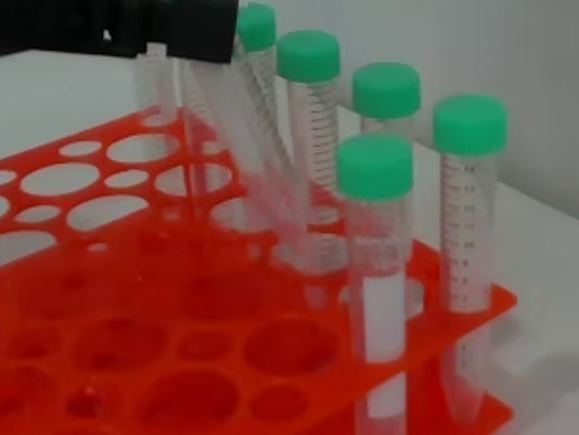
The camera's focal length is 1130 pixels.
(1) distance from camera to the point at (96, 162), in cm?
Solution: 44.4 centimetres.
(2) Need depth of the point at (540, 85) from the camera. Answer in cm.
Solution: 49.3 centimetres.
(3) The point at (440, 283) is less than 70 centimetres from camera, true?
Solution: Yep.
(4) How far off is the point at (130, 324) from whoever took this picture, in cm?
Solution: 36.2 centimetres.
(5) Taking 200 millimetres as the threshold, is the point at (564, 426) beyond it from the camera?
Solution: Yep.
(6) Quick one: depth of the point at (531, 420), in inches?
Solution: 14.9 inches.
